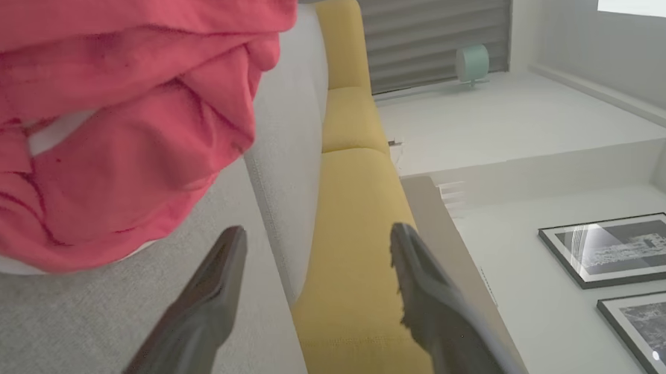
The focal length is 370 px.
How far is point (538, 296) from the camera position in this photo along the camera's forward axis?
1.530 m

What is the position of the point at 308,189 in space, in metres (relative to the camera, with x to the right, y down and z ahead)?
(-0.063, 0.007, 0.916)

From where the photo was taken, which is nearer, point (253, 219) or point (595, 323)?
point (253, 219)

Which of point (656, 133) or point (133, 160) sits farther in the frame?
point (656, 133)

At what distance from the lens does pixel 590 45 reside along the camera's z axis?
2935mm

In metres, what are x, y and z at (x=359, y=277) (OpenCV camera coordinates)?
(0.069, 0.235, 0.936)

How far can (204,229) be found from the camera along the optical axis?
0.290 meters

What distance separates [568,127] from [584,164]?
1.233ft

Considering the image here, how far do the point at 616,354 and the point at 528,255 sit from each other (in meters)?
0.571

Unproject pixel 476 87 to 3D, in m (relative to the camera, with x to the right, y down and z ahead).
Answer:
(1.299, -0.905, 3.413)

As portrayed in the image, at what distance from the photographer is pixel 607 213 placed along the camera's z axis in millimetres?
1950

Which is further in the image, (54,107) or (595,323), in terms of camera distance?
(595,323)

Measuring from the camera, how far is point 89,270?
0.556 ft

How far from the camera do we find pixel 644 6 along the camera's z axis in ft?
7.904

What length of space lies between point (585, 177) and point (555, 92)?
3.834ft

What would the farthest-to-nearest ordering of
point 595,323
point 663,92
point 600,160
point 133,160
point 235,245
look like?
1. point 663,92
2. point 600,160
3. point 595,323
4. point 133,160
5. point 235,245

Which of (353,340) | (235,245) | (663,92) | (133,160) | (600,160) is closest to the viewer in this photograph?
(235,245)

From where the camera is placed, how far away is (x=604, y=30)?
9.092ft

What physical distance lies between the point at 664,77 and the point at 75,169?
10.236 feet

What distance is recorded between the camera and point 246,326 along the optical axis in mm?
336

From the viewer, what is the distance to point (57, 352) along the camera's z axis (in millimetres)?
146

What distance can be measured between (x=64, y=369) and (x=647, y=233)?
2257 millimetres

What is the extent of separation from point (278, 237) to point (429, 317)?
0.647 metres
